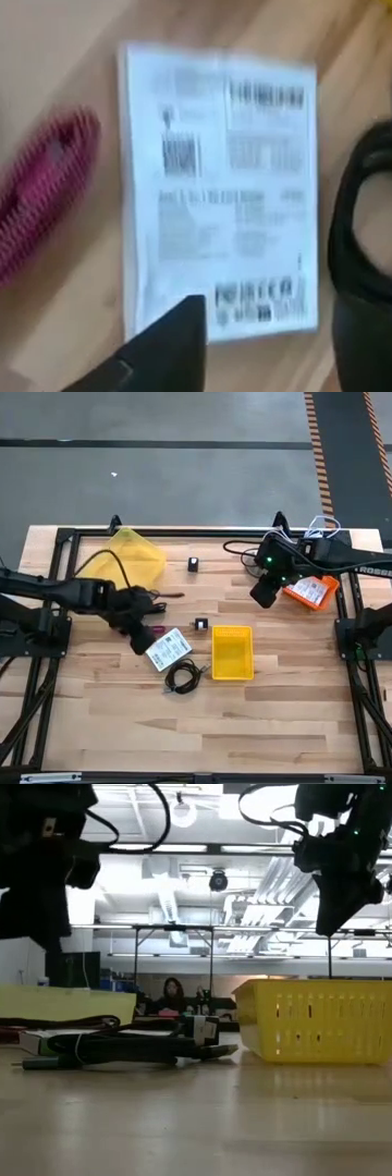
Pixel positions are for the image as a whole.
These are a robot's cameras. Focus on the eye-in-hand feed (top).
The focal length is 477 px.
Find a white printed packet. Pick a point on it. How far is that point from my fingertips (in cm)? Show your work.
Where the fingertips would meet: pixel (279, 320), depth ≈ 11.0 cm
White printed packet: pixel (218, 190), depth ≈ 20.3 cm
Forward = object depth − fingertip depth = 20.3 − 11.0 = 9.3 cm
Right of the fingertips ≈ -1.7 cm
Down from the fingertips ≈ -3.9 cm
Straight-line distance = √(forward² + right² + down²) = √(9.3² + (-1.7)² + (-3.9)²) = 10.2 cm
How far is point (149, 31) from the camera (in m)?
0.19
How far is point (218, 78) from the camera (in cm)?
20.1
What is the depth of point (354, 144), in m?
0.24
